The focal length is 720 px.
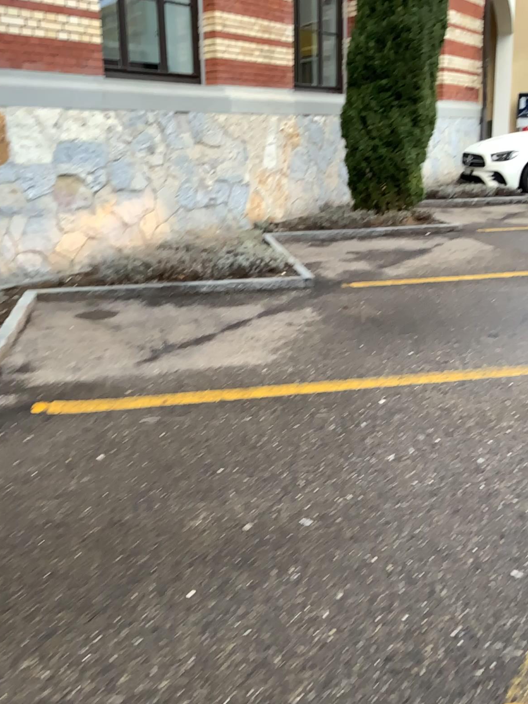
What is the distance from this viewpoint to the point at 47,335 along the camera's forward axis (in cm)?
467

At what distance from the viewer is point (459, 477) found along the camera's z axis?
2886 millimetres

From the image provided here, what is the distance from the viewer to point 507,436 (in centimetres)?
318

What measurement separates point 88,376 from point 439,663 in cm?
268

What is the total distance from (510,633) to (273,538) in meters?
0.81

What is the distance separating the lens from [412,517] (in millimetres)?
2621

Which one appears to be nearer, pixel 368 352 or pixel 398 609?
pixel 398 609

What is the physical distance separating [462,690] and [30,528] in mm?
1540

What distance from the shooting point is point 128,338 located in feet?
15.3

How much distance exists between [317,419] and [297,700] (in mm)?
1753

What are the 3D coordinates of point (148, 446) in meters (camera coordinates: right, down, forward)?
(-0.52, 0.43, 3.24)

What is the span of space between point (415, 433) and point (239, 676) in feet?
5.34

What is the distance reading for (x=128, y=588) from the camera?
2.25 m

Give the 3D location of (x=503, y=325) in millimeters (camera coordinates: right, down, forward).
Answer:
(1564, -176, 4738)

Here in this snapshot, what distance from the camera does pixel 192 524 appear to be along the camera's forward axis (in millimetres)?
2598

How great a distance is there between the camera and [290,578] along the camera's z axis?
229cm

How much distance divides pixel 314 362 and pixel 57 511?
1.95 metres

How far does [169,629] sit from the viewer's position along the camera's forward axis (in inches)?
81.5

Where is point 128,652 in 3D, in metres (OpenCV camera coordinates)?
(-0.37, 0.82, 1.98)
